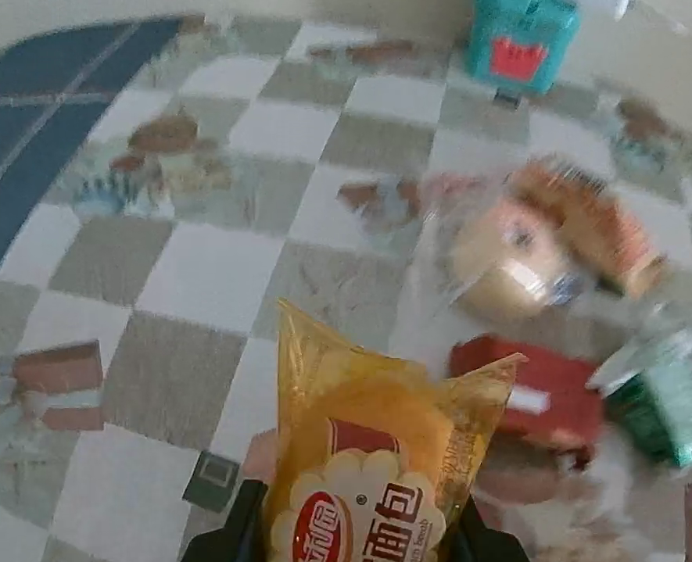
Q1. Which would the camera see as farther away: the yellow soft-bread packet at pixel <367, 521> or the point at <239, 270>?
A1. The point at <239, 270>, by depth.

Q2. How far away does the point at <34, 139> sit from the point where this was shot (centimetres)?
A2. Close to 32.5 centimetres.

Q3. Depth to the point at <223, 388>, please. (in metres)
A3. I'd estimate 0.213 metres.

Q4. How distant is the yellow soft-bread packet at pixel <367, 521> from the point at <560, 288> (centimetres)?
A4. I get 16.8 centimetres.

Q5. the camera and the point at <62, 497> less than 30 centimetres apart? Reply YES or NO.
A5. YES

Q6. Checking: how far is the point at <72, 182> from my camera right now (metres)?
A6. Looks like 0.292 metres.

